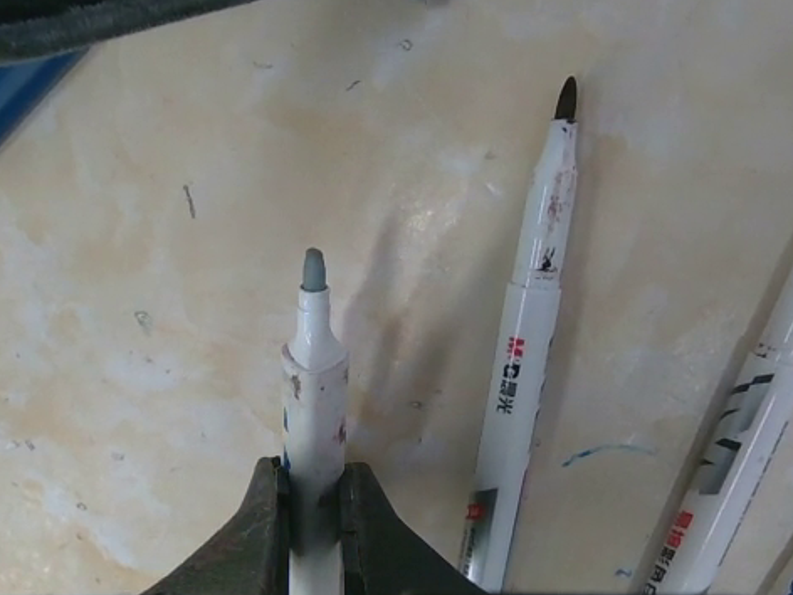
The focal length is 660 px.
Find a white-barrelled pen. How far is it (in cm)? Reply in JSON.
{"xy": [316, 358], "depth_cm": 11.1}
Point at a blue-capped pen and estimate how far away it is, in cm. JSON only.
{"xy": [2, 96], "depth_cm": 14.3}
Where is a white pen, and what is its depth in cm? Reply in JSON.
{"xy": [775, 375], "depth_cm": 11.3}
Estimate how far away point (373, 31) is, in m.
0.124
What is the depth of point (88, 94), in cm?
14.6
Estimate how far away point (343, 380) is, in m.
0.117
